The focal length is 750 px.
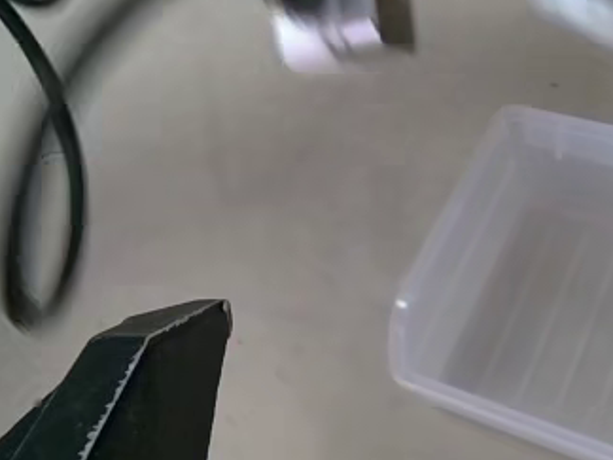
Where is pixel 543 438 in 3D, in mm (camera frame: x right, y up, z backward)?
(76, -67, -230)

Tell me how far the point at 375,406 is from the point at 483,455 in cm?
4.1

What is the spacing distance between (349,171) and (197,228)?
6.8cm

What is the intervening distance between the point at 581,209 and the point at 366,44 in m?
0.137

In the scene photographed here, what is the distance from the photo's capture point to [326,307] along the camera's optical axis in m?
0.284

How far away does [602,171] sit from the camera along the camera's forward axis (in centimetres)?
27.5

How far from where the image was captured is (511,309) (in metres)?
0.262

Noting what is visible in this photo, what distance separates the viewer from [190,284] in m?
0.308

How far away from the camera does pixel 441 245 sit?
267 mm

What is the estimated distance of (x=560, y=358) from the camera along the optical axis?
9.68 inches

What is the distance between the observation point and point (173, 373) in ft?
0.267

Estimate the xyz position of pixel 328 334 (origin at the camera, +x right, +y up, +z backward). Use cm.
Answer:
(0.8, -3.9, -27.7)

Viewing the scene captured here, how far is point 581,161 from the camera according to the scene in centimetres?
27.8

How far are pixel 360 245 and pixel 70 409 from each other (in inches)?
9.08

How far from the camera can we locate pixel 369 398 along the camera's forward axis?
258 millimetres

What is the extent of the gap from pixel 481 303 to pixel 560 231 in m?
0.041

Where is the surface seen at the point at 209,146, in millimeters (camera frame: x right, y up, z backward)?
(-43, 38, -347)
